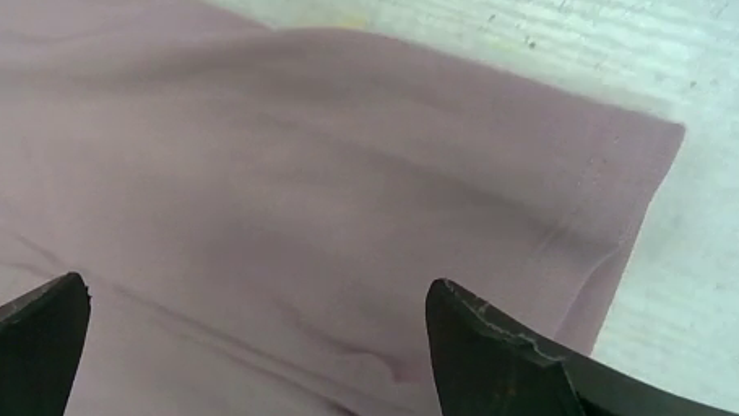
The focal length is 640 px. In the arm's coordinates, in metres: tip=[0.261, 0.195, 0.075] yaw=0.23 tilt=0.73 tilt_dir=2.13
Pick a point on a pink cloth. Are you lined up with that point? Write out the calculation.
Pink cloth: pixel (15, 116)
Spot straight below the gripper: (315, 237)
Gap right in the image ≈ -0.111 m
Gap up in the image ≈ 0.037 m
Image right, in the arm's axes = (cos(yaw), sin(yaw)) = (cos(0.23), sin(0.23)) = (0.974, 0.228)
Image up, in the arm's axes = (-sin(yaw), cos(yaw)) = (-0.228, 0.974)
Move = gap right * image right + gap up * image up = -0.111 * (0.974, 0.228) + 0.037 * (-0.228, 0.974) = (-0.117, 0.011) m
New position = tip + move = (0.261, 0.195) + (-0.117, 0.011) = (0.144, 0.206) m
Distance to move = sqrt((-0.117)^2 + 0.011^2) = 0.118 m
Lined up (within 0.02 m)? 0.118 >= 0.02, so no
